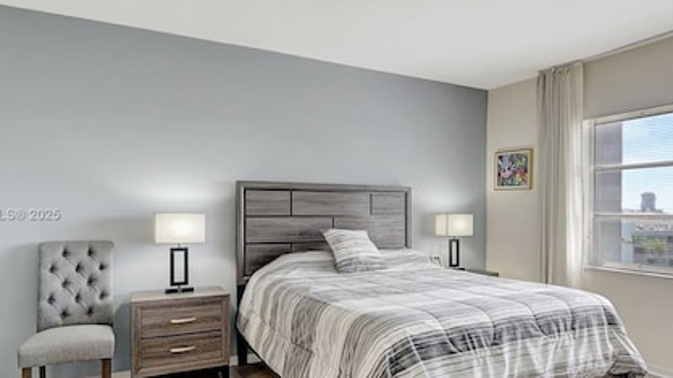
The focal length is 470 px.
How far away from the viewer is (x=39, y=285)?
3247 mm

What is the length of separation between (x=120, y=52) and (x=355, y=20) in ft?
5.85

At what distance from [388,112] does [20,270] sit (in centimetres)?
332

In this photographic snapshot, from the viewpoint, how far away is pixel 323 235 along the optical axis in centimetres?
415

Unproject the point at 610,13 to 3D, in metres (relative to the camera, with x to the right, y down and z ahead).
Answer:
(1.91, -1.21, 3.19)

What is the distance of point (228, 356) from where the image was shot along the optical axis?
3.42 m

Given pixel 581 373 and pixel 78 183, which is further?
pixel 78 183

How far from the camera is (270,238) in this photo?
4.04 m

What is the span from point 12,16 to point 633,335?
17.3ft

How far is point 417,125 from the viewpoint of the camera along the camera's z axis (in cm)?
490

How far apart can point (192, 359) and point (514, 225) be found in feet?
11.2

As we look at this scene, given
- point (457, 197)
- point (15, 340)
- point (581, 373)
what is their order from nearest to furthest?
point (581, 373) → point (15, 340) → point (457, 197)

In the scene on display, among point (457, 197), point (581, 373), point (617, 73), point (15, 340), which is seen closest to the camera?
point (581, 373)

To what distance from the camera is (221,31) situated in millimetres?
3765

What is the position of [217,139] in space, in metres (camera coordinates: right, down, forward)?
(-0.98, -0.40, 3.97)

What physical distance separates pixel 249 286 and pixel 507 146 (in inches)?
123

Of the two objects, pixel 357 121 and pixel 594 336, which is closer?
pixel 594 336

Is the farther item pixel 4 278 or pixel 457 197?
pixel 457 197

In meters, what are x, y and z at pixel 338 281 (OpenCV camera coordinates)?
(0.02, 0.66, 3.28)

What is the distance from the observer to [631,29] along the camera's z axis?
3.45 m

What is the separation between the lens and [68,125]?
139 inches

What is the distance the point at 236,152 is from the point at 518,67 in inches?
109

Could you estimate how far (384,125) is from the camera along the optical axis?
472cm
